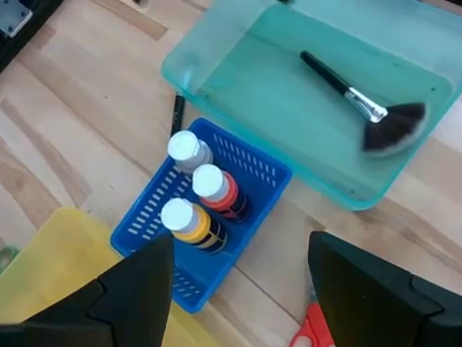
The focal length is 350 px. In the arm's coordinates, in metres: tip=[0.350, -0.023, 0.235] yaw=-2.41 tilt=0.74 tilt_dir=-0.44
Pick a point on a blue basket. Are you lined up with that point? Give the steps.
Blue basket: at (245, 174)
Where the gripper would land if lowered straight down: (315, 286)
Gap right in the image ≈ -0.062 m
Gap up in the image ≈ 0.116 m
Image right, in the arm's axes = (cos(yaw), sin(yaw)) = (cos(-2.41), sin(-2.41)) = (-0.744, -0.668)
Image up, in the arm's axes = (-sin(yaw), cos(yaw)) = (0.668, -0.744)
Move = gap right · image right + gap up · image up = -0.062 · (-0.744, -0.668) + 0.116 · (0.668, -0.744) = (0.124, -0.045) m
Goal = tip + move = (0.350, -0.023) + (0.124, -0.045) = (0.474, -0.068) m
Distance to move = √(0.124² + (-0.045)²) = 0.132 m
Lined up (within 0.02 m)? 0.132 ≥ 0.02, so no
